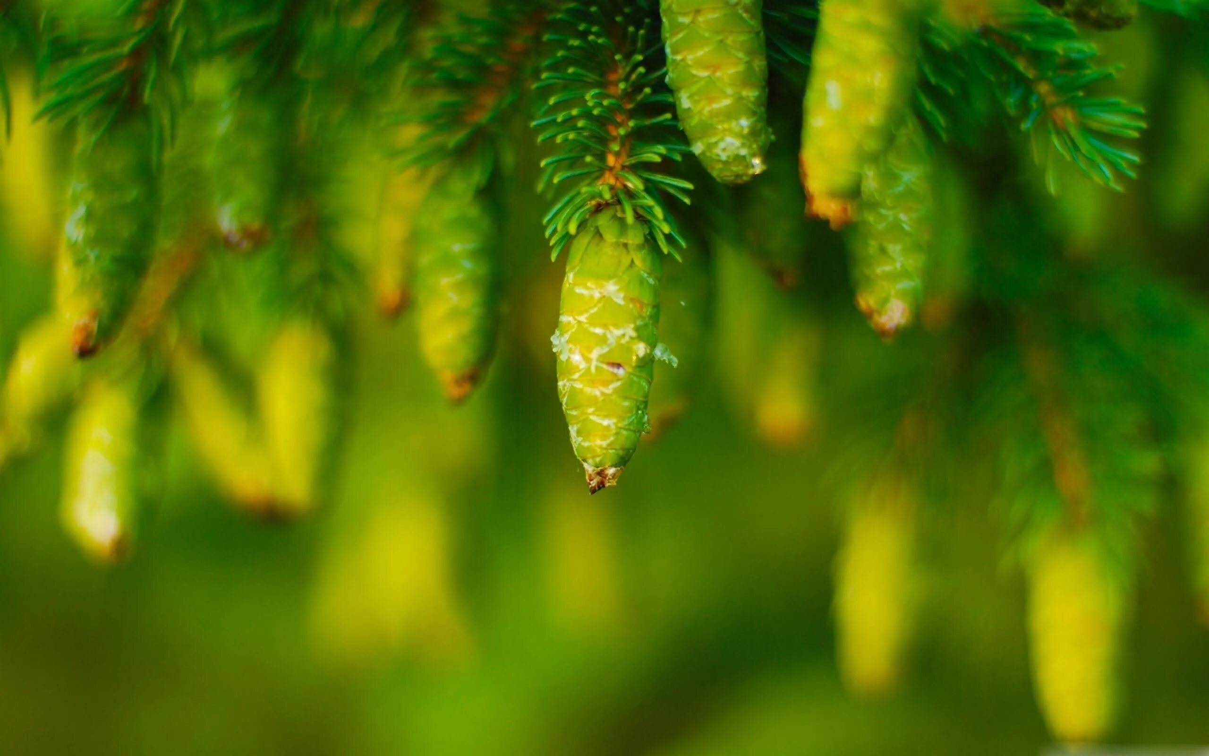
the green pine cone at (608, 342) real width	2.0 cm
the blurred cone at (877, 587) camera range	43.6 cm
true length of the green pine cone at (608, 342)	5.5 cm
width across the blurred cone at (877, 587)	2.5 cm
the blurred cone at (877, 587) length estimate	7.3 cm
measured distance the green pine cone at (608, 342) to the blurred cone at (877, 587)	20.3 cm
